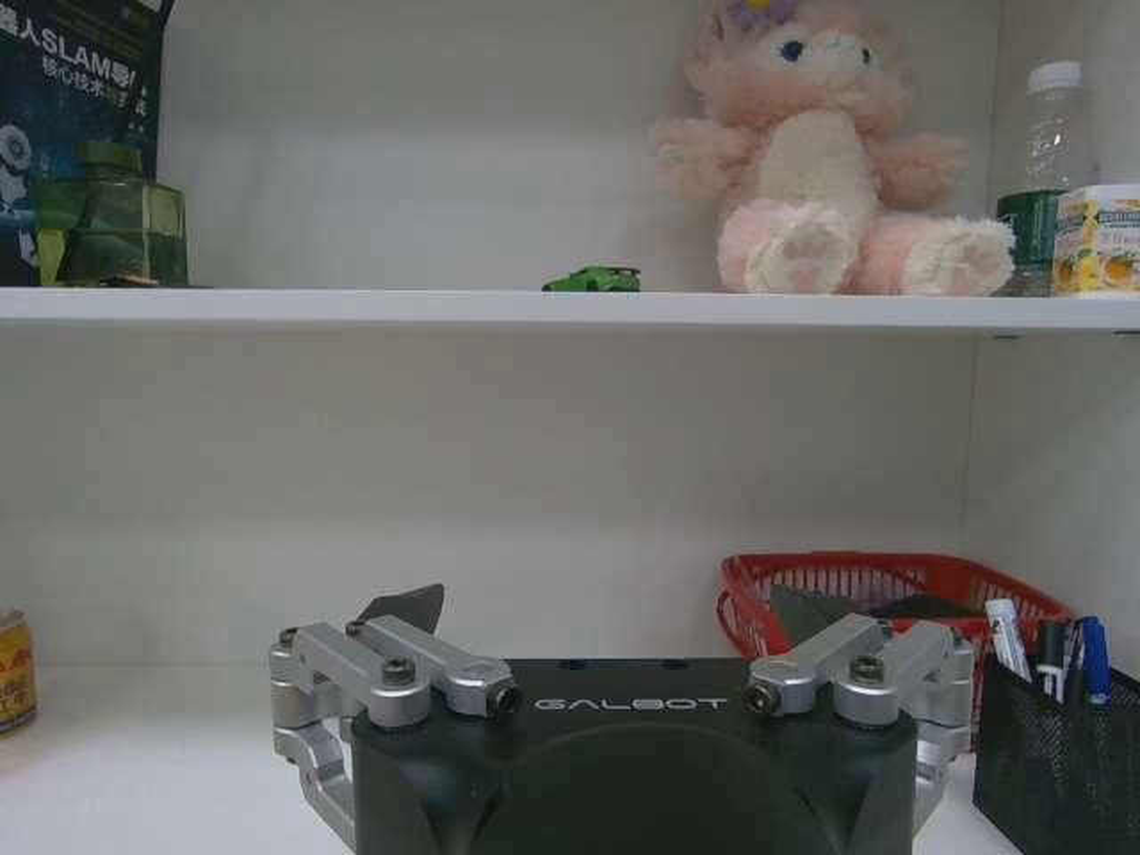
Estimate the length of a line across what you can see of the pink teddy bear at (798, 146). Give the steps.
Real size ~ 24.5 cm
Endpoints: (656, 145), (966, 149)
Apparent size = sqrt((966 - 656)**2 + (149 - 145)**2) = 310 px
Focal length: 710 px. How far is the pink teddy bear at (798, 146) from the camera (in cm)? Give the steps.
Depth = focal length * real size / apparent size = 710 * 24.5 / 310 = 56.1 cm
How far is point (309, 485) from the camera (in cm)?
67.7
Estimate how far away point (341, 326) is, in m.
0.510
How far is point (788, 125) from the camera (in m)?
0.549
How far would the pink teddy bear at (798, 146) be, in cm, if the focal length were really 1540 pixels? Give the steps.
Depth = focal length * real size / apparent size = 1540 * 24.5 / 310 = 121.7 cm
